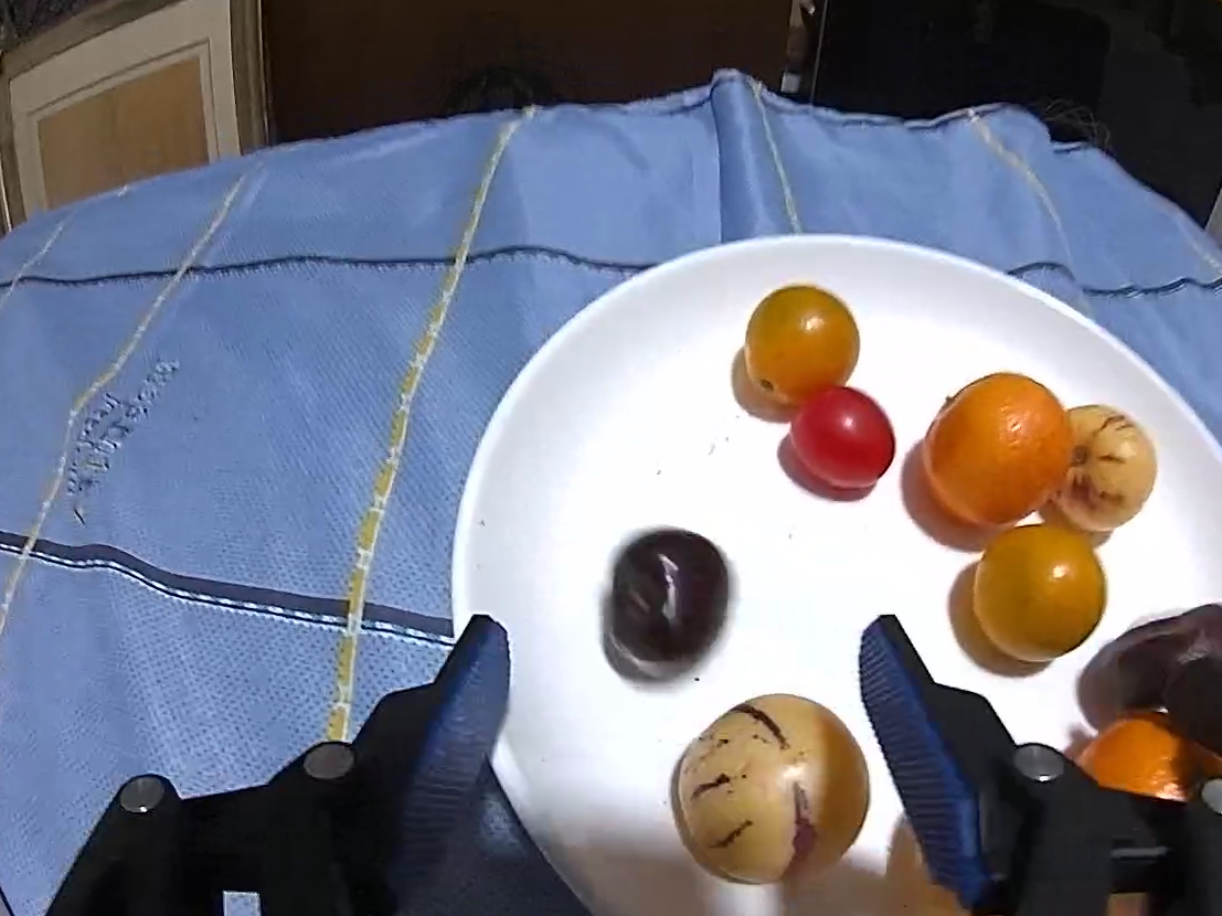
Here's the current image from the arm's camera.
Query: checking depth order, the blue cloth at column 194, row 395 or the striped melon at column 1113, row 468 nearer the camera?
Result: The striped melon, it seems.
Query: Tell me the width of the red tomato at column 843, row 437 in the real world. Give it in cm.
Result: roughly 3.1 cm
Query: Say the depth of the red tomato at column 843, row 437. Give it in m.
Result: The red tomato at column 843, row 437 sits about 0.189 m away.
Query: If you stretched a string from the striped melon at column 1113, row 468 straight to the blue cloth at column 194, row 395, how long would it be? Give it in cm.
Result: I get 32.5 cm.
